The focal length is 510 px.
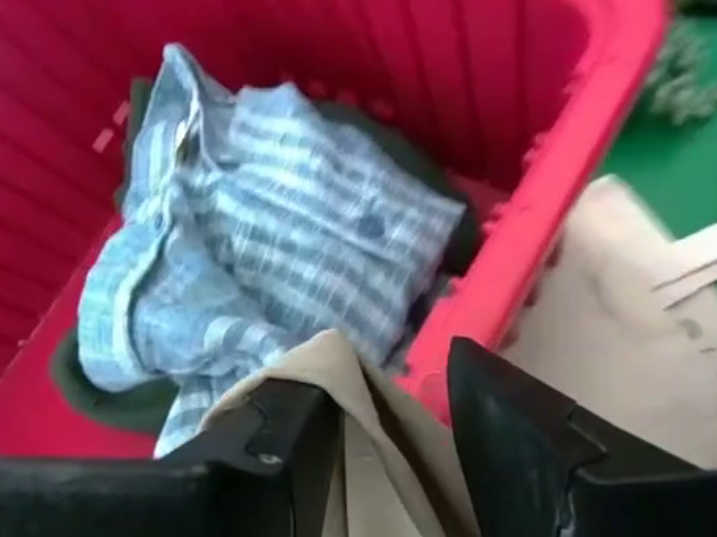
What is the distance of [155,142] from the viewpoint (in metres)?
0.353

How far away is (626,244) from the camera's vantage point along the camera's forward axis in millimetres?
358

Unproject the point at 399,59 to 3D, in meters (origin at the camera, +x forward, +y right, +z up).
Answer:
(0.322, 0.025, 0.131)

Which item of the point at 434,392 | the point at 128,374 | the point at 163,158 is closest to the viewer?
the point at 434,392

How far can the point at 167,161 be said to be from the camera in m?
0.332

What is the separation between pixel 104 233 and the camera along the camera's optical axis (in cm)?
50.1

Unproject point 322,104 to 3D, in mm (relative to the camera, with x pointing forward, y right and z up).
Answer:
(404, -29, 129)

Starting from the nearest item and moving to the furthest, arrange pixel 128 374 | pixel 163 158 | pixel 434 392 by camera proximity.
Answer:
1. pixel 434 392
2. pixel 128 374
3. pixel 163 158

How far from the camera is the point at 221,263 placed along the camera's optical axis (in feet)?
0.898

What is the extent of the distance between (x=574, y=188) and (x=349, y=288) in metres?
0.120

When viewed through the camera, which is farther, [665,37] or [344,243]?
[344,243]

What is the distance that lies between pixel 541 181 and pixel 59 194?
17.23 inches

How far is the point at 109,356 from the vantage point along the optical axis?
0.246 m

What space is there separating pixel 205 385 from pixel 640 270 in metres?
0.288

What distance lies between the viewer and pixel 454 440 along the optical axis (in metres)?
0.102

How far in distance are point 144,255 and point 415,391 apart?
0.167m

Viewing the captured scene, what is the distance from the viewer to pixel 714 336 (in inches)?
12.59

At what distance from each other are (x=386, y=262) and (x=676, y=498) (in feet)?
0.732

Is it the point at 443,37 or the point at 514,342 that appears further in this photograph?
the point at 514,342

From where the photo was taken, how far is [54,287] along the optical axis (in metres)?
0.482

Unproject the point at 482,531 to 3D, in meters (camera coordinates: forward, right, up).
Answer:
(0.087, 0.021, -0.045)

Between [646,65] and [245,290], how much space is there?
201 mm

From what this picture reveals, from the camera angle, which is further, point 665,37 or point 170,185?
point 170,185
